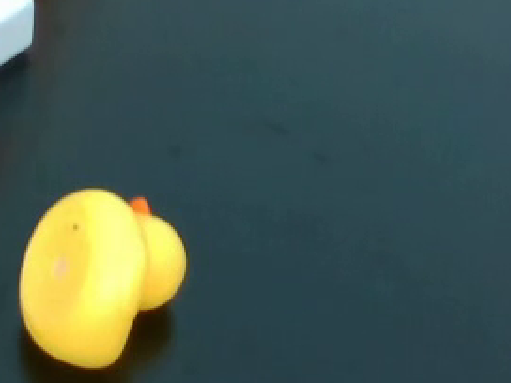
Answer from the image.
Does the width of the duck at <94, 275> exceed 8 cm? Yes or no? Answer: No
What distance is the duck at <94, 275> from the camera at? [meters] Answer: 0.327 m
